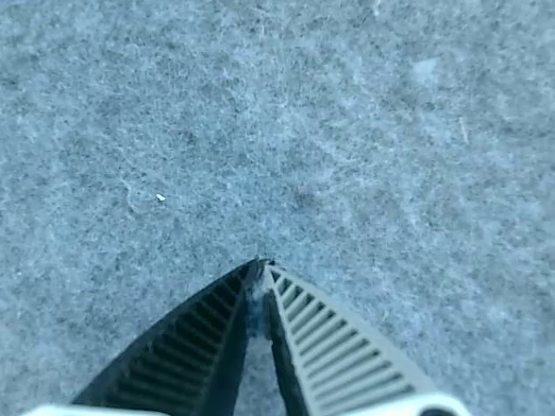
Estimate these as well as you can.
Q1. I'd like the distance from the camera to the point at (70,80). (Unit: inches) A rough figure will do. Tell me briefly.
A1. Maybe 6 in.

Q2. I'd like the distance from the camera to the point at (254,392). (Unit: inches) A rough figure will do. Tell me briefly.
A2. Maybe 5 in.

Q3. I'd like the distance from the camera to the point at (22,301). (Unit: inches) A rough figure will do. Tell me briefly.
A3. Maybe 6 in.

